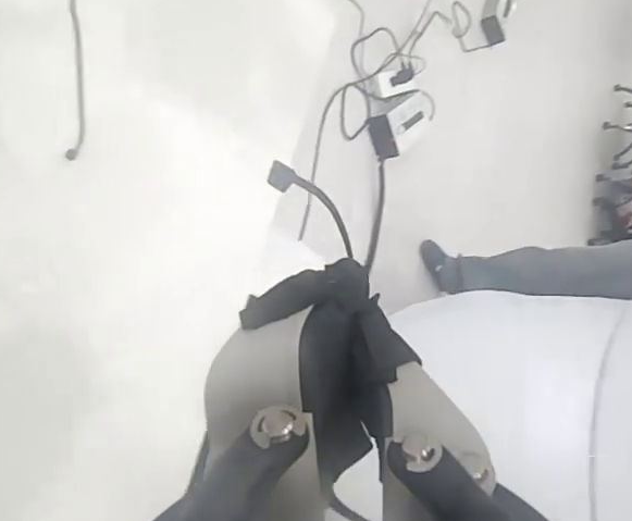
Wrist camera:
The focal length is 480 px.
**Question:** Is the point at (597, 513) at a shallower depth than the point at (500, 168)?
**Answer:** Yep

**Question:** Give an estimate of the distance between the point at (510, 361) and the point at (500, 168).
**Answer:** 2221 millimetres

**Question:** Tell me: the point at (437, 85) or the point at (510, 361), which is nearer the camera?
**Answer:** The point at (510, 361)

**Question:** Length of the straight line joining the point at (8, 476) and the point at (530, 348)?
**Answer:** 286 millimetres

